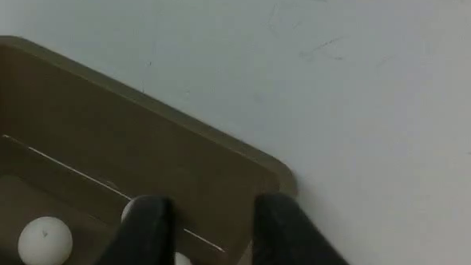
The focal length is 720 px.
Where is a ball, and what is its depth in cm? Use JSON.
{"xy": [44, 240], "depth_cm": 54.6}
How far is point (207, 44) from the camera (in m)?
0.57
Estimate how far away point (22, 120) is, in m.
0.66
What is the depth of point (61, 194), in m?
0.64
